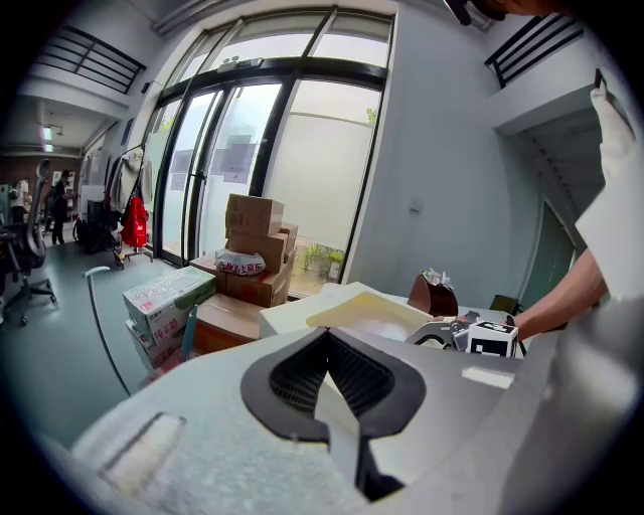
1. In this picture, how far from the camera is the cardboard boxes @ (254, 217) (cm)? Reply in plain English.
64.6 centimetres.
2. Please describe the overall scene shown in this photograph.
The photograph shows a bright indoor workspace with pale walls and tall glass doors, viewed through a wide-angle lens. Boxes are stacked near the doors, and a dark gripper extends over a pale surface in the foreground. A person's arm reaches in from the right, while an office chair and other people are visible in the background on the left.
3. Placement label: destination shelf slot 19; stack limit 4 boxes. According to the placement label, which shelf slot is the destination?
The destination is shelf slot 19.
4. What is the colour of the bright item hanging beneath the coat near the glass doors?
The item hanging beneath the coat is red.
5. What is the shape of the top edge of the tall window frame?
Curved, like an arch
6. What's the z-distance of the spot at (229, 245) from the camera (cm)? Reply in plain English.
Depth: 68.0 centimetres.
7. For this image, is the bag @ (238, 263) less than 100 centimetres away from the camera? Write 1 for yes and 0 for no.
1
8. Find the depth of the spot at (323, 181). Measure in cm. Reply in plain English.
That's 127.3 centimetres.
